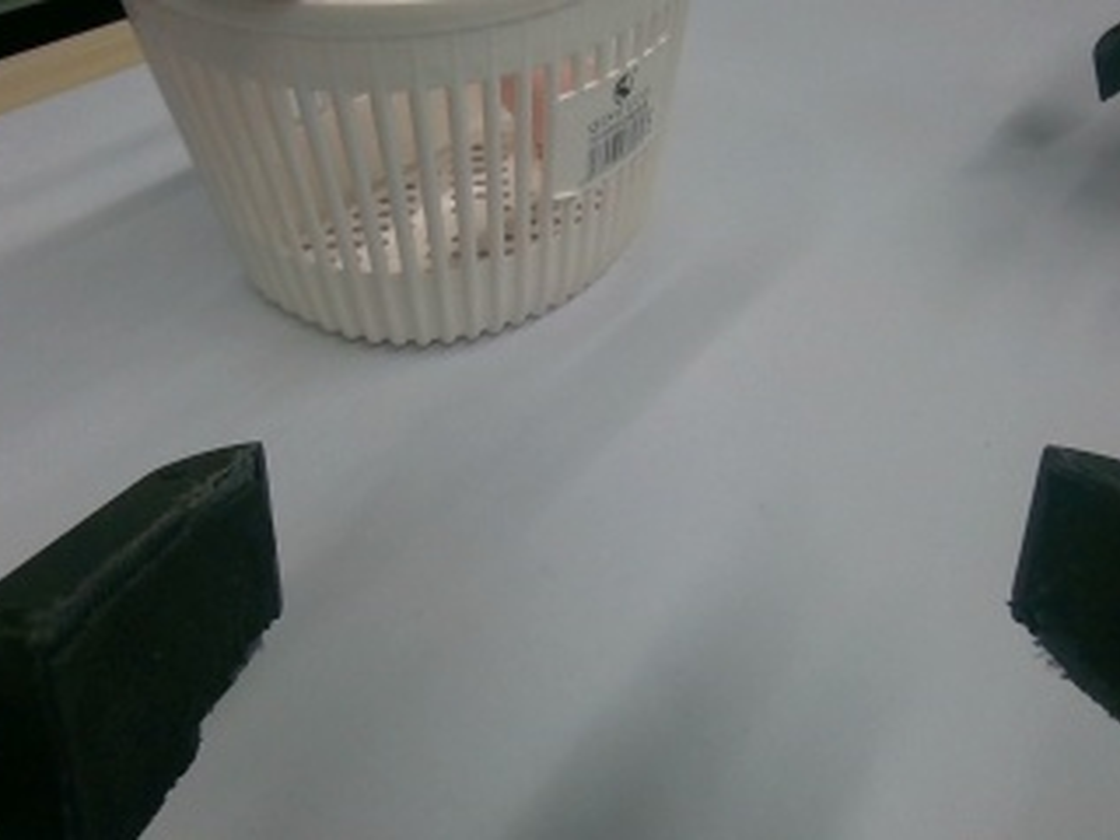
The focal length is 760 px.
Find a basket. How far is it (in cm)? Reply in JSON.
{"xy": [414, 166], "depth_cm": 18.5}
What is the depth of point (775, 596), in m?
0.185
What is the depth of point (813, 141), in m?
0.323
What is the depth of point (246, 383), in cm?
22.1
